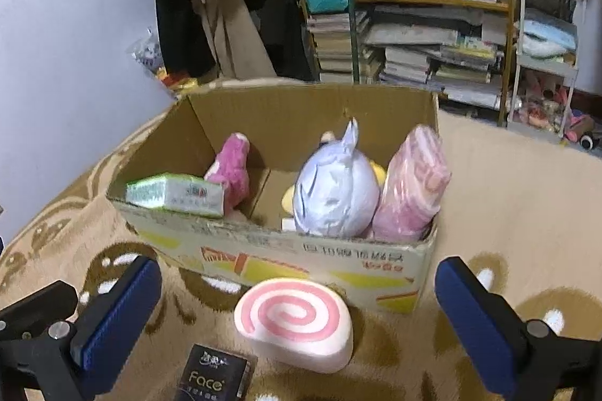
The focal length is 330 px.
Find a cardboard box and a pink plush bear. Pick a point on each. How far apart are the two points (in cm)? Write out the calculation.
Cardboard box: pixel (283, 122), depth ≈ 31.3 cm
Pink plush bear: pixel (227, 170), depth ≈ 30.7 cm
Difference across the image ≈ 7.0 cm
Depth difference = 31.3 - 30.7 = 0.6 cm
Straight-line distance = √(difference across the image² + depth difference²) = √(7.0² + 0.6²) = 7.0 cm
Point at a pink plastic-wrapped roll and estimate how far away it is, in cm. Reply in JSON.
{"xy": [420, 175], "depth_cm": 16.0}
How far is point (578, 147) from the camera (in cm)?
76.3
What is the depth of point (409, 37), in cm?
93.6
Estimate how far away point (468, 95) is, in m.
0.926
